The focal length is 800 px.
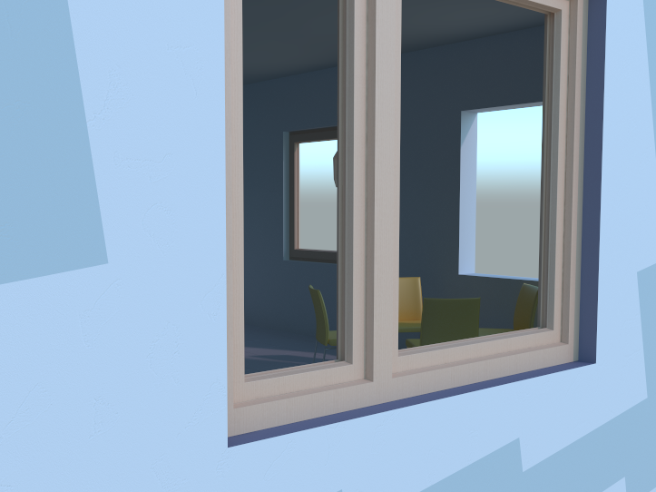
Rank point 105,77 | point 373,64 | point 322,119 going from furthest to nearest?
point 322,119 → point 373,64 → point 105,77

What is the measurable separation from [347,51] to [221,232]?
0.65 m

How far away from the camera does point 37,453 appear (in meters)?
1.44

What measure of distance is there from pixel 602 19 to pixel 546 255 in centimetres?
78

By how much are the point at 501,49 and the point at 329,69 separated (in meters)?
1.91

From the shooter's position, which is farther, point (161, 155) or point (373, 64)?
point (373, 64)

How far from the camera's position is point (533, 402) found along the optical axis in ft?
8.06

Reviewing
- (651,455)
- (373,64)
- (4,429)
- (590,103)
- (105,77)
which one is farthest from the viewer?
(651,455)

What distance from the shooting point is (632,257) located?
2.81 meters

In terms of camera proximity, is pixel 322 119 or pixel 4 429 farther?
pixel 322 119

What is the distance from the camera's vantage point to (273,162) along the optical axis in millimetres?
8063

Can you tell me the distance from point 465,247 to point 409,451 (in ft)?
14.3

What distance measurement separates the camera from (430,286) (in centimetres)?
654

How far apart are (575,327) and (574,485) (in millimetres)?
520

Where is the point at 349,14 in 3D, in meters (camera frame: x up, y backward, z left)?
(0.58, -2.04, -0.05)

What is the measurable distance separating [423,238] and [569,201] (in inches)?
154

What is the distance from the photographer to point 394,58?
82.7 inches

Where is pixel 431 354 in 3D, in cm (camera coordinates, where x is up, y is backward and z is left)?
(-31, -228, -29)

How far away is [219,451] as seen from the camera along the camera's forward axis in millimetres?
1703

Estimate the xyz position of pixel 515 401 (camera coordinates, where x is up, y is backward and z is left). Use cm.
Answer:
(-47, -240, -56)

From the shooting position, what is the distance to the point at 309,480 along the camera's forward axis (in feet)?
6.15

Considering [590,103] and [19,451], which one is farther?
[590,103]

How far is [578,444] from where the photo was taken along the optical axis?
2636 mm
